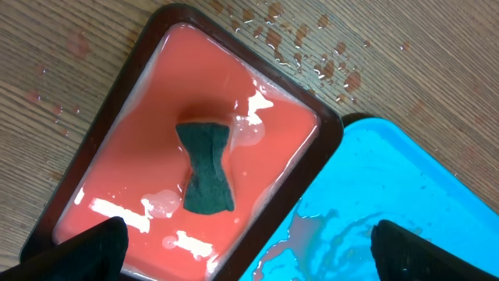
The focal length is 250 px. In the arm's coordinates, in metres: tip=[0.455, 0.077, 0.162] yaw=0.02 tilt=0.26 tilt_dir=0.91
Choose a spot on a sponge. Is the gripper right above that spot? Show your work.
Sponge: at (203, 136)
Going straight down, the gripper lands at: (224, 140)
Gap right in the image: about -0.018 m
Gap up in the image: about 0.004 m
Image right, in the arm's axes = (cos(yaw), sin(yaw)) = (cos(0.02), sin(0.02)) = (1.000, 0.020)
Image up, in the arm's axes = (-sin(yaw), cos(yaw)) = (-0.020, 1.000)
Move = gap right * image right + gap up * image up = -0.018 * (1.000, 0.020) + 0.004 * (-0.020, 1.000) = (-0.018, 0.004) m
New position = tip + move = (0.455, 0.077) + (-0.018, 0.004) = (0.437, 0.081) m
Length of the move = sqrt((-0.018)^2 + 0.004^2) = 0.018 m
Lined up (within 0.02 m)? 0.018 < 0.02, so yes
